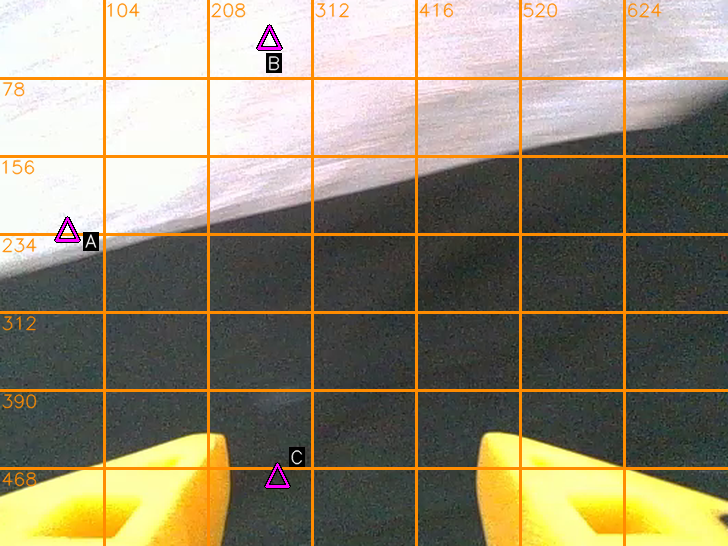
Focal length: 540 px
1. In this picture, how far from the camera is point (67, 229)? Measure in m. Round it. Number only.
0.19
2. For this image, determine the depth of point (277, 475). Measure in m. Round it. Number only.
0.17
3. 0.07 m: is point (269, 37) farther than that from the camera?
Yes.
